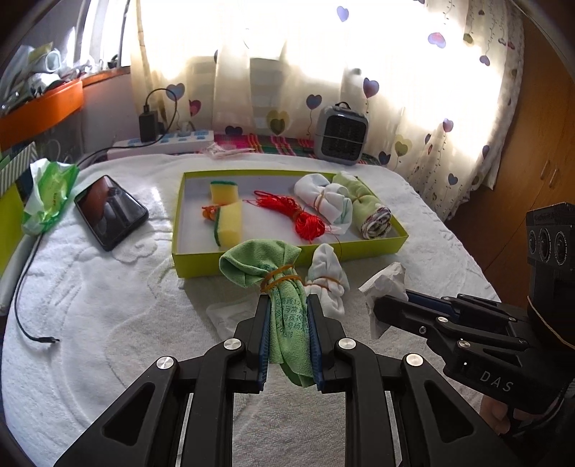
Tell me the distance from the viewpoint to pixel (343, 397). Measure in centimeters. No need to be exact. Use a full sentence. The range from the camera to pixel (343, 397) is 15 cm.
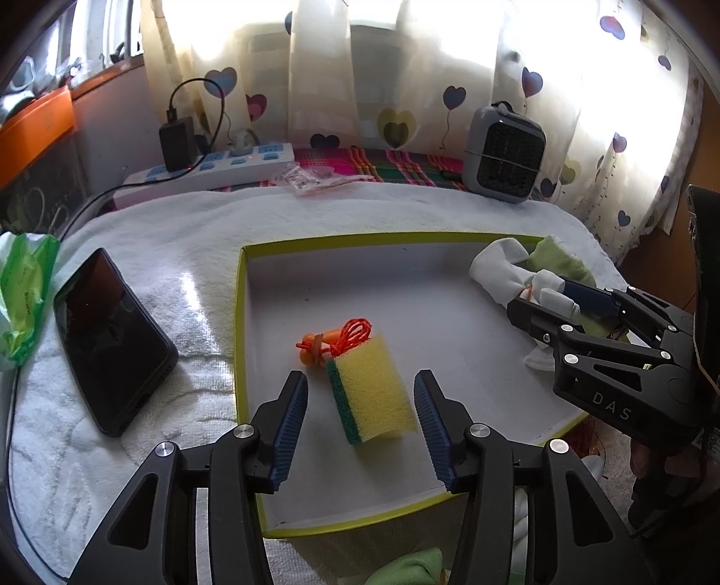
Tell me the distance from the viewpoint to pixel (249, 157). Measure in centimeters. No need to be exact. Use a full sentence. The range from the camera to pixel (249, 157) is 30 cm.
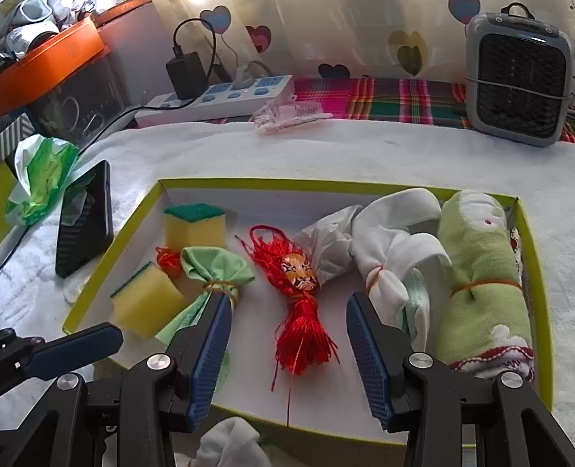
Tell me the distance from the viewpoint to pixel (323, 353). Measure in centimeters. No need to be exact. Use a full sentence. The range from the camera to pixel (323, 353) is 15 cm.
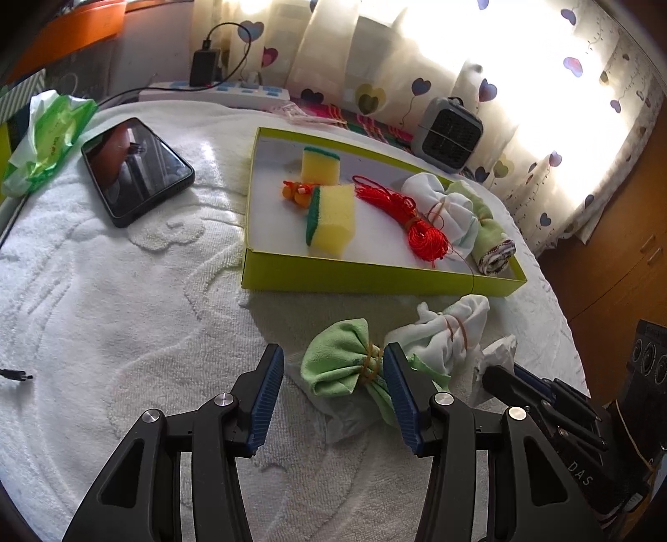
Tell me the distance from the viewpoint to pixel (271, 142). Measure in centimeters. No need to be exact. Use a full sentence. The range from the camera to pixel (271, 142) is 20 cm.
